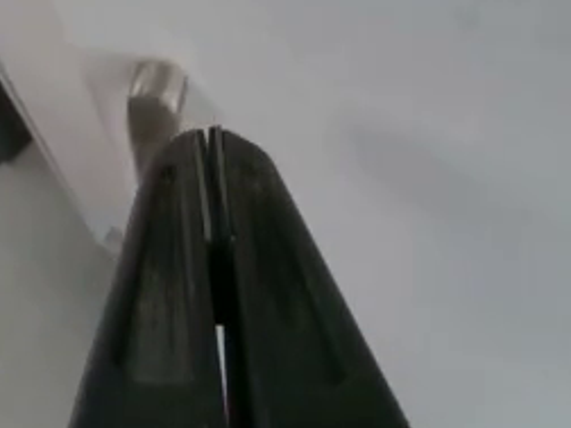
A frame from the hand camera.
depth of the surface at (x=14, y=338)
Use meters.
0.848 m

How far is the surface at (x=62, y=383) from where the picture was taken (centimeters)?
82.6 cm

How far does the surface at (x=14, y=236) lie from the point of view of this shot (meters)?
0.900 m

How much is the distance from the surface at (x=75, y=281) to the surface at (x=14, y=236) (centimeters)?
11.1 cm

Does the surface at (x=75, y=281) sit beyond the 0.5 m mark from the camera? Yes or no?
yes

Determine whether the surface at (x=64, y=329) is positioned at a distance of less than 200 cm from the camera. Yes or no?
yes

